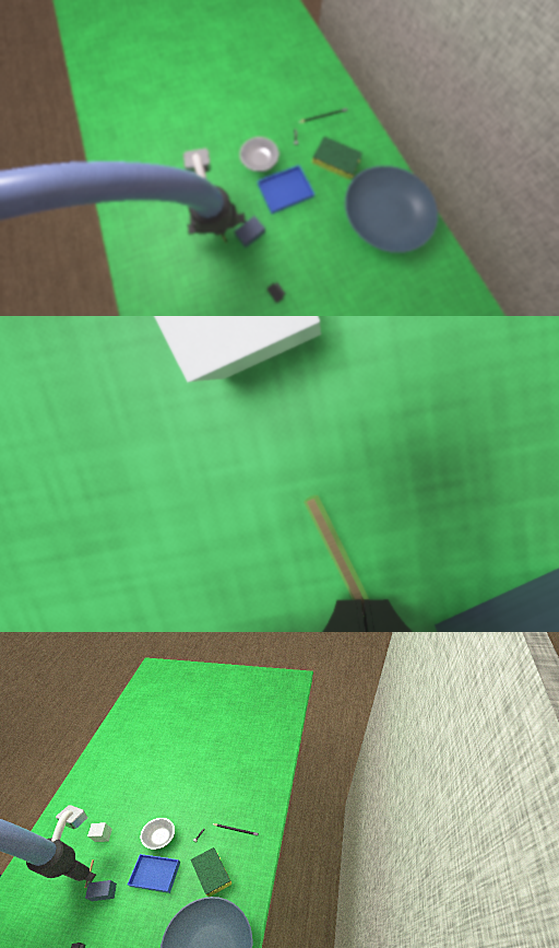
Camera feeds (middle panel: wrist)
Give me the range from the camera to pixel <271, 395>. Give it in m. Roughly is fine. 0.13
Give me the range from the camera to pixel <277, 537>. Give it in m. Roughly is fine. 0.14
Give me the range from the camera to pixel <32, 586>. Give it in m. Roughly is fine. 0.16
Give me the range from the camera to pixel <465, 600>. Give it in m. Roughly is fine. 0.14
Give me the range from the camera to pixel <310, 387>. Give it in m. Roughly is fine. 0.13
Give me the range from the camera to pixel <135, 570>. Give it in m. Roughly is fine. 0.15
